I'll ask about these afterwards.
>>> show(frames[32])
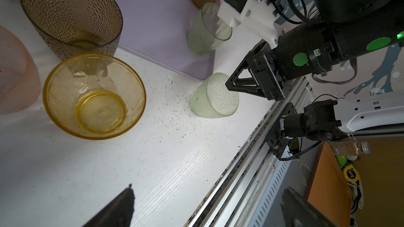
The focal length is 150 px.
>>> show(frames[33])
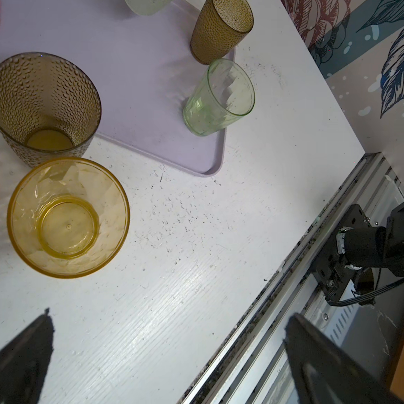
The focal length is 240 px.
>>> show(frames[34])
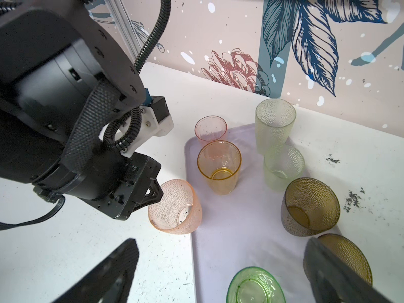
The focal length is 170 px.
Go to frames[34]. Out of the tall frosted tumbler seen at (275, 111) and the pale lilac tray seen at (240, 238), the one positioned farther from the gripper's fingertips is the tall frosted tumbler.
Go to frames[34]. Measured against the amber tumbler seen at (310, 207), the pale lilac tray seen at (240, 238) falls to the left in the image.
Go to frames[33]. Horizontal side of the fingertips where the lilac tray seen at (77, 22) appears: left
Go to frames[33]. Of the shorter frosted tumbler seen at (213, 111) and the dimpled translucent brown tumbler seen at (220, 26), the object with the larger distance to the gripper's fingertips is the dimpled translucent brown tumbler.
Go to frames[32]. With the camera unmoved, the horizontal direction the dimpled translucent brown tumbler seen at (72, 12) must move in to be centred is right.
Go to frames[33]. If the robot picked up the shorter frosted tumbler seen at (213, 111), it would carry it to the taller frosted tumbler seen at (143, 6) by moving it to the left in the frame.
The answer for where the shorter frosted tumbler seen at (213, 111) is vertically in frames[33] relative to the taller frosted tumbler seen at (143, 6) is down.
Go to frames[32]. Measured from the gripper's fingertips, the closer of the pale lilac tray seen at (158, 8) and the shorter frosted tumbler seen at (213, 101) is the shorter frosted tumbler.
